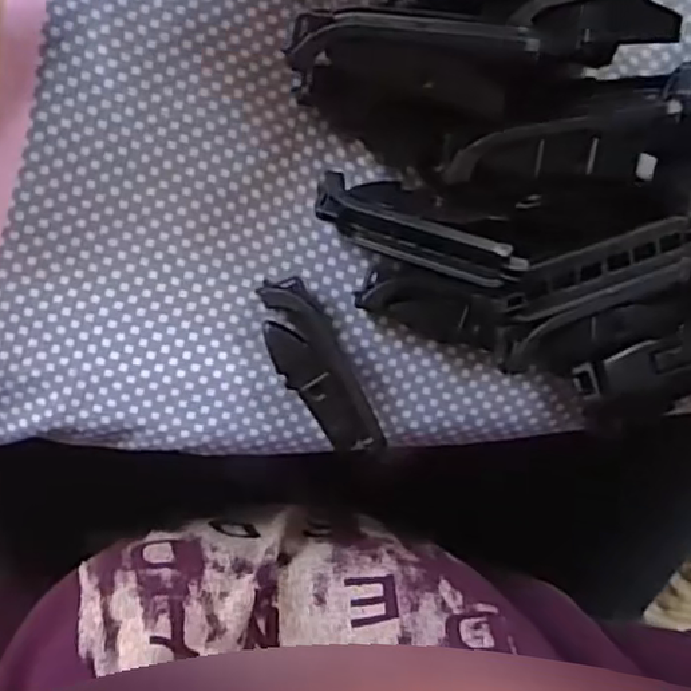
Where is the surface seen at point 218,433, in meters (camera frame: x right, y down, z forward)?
(-0.046, 0.032, 0.293)

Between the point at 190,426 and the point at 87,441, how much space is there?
1.54 inches

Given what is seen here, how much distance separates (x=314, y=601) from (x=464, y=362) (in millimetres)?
113

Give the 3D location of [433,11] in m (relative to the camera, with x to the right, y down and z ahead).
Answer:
(0.025, -0.095, 0.238)

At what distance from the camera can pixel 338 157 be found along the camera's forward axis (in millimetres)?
289

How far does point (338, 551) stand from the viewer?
0.35 m

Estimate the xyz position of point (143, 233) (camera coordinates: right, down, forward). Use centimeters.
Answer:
(-6.9, -3.8, 28.1)

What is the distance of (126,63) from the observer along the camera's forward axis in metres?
0.28

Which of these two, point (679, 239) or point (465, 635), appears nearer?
point (679, 239)

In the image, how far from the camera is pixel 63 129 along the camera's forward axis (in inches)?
10.73

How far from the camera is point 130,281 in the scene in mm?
281

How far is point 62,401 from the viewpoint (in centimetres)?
28.5

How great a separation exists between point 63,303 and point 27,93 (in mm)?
70

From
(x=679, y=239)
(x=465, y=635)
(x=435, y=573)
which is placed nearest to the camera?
(x=679, y=239)

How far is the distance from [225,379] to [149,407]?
0.03 meters

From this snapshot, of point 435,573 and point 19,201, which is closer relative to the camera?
point 19,201

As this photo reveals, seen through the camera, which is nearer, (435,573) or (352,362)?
(352,362)

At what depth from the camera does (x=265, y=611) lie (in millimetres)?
311

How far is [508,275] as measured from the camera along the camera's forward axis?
0.845ft

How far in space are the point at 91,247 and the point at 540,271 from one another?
0.15m

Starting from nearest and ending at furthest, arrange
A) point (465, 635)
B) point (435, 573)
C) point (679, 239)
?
point (679, 239)
point (465, 635)
point (435, 573)

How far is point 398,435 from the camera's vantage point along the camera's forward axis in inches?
12.06
